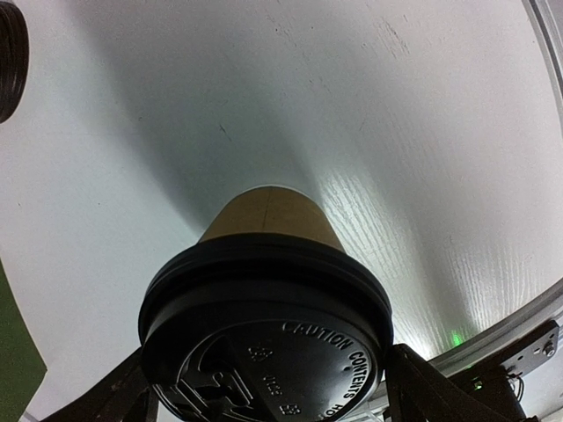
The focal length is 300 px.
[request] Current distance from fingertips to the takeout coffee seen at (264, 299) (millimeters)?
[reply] approx 40mm
